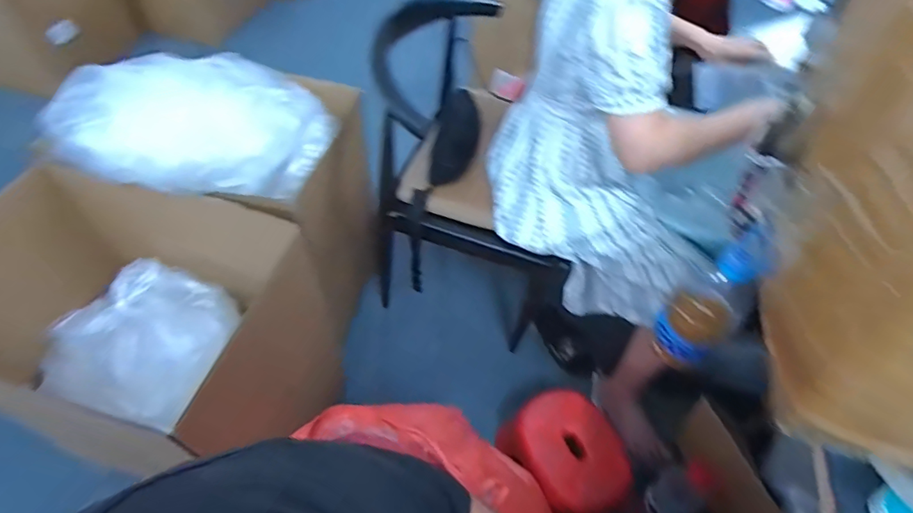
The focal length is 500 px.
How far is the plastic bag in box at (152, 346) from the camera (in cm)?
95.0
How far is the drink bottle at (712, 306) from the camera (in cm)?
70.1
